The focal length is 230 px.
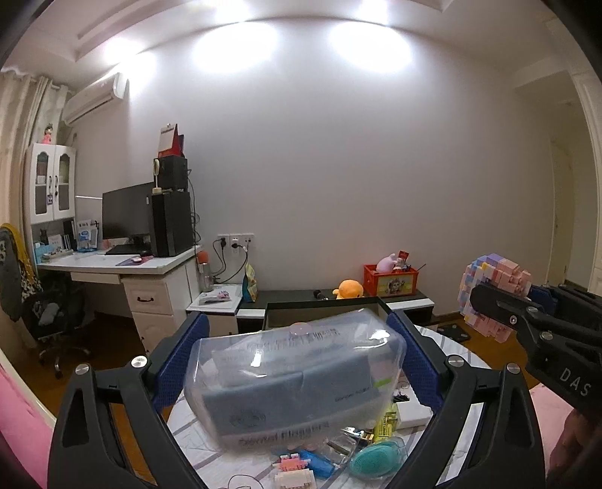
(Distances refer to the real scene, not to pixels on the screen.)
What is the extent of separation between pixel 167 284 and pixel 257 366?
3.763ft

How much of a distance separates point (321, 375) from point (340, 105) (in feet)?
5.426

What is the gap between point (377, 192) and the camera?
1.465 m

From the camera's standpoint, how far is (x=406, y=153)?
1412 mm

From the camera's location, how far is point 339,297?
1312 mm

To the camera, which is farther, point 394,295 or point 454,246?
point 454,246

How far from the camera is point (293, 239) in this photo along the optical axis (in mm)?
1516

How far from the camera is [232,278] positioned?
154.4 centimetres

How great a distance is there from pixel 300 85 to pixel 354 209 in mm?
952

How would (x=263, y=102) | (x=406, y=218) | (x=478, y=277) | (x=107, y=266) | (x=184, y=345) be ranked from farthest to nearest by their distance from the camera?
(x=406, y=218)
(x=263, y=102)
(x=107, y=266)
(x=478, y=277)
(x=184, y=345)

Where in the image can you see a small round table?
(455,350)

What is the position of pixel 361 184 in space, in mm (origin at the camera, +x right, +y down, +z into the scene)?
(437, -415, 1454)

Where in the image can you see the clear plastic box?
[297,380]

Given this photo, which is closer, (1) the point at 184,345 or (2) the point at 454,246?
(1) the point at 184,345

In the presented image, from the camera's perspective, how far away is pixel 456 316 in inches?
64.99

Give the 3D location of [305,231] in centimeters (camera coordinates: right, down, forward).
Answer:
(6.8, -10.6, 150.7)

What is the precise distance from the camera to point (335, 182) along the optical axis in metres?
1.451

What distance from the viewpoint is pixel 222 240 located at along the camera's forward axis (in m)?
1.502

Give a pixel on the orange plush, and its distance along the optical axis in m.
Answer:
(350, 289), 1.282 m

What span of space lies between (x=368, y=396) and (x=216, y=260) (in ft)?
5.094

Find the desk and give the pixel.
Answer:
[94,260]
